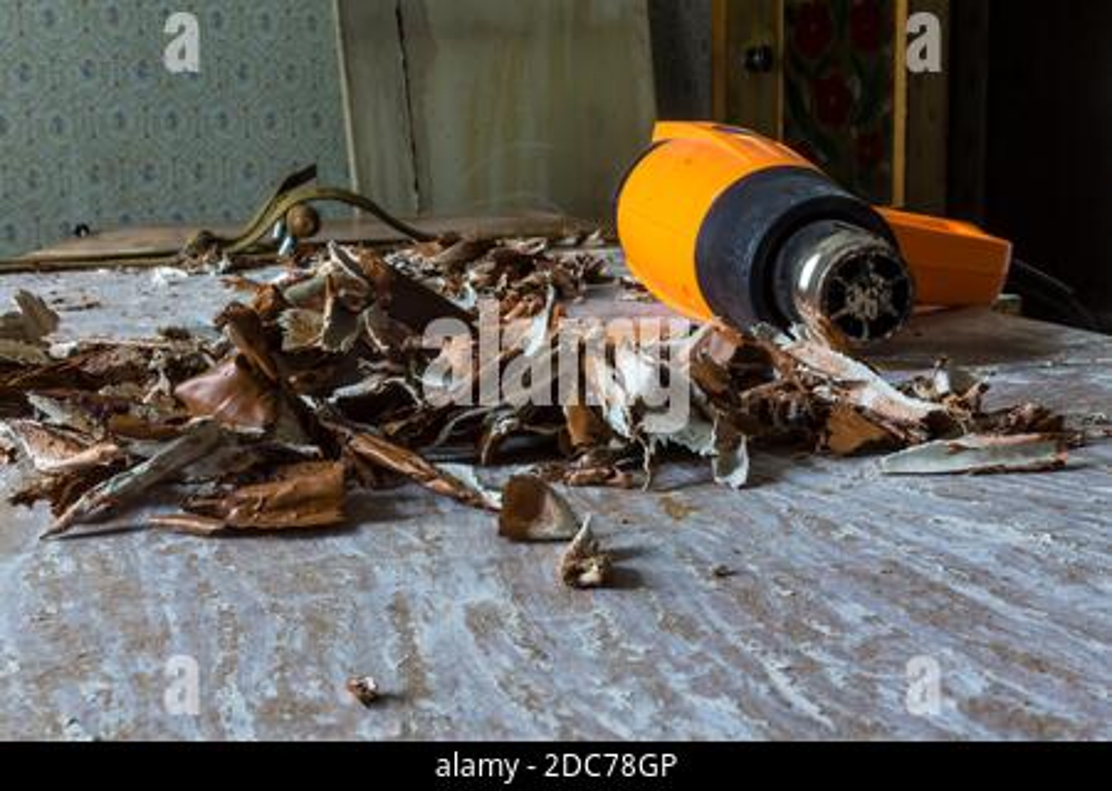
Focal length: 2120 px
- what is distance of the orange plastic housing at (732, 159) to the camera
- 0.84 m
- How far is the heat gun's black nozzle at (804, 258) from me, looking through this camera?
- 0.76 m
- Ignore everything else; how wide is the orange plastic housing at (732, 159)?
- 0.08 m
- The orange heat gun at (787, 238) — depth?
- 0.77 m
